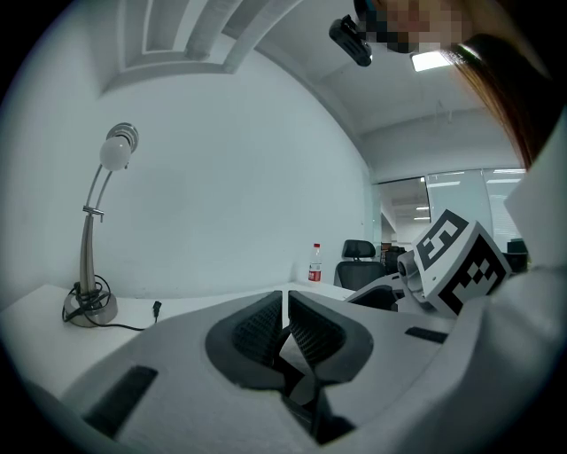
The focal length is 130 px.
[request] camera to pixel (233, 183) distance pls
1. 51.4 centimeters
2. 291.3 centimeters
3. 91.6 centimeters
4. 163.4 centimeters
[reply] 1.
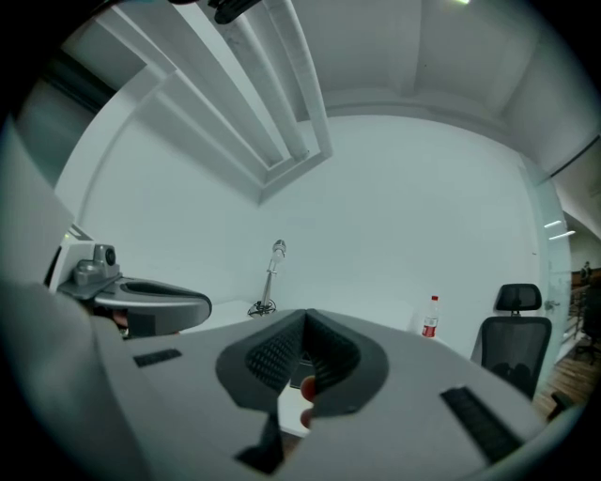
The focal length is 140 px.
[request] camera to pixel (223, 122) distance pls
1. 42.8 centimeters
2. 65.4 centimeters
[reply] 2.
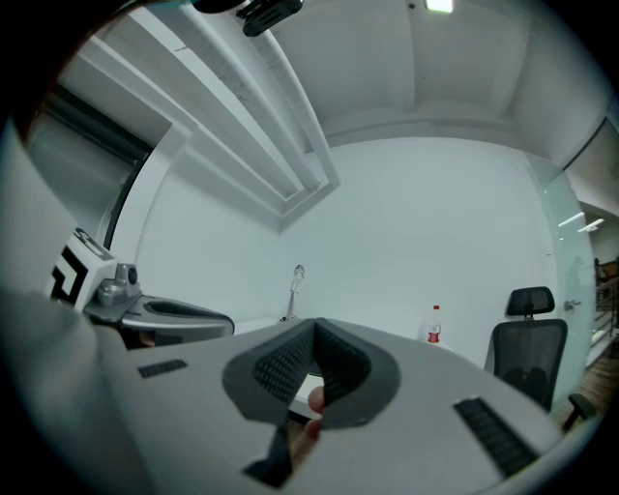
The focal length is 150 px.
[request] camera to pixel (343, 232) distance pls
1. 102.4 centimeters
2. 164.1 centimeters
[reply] 1.
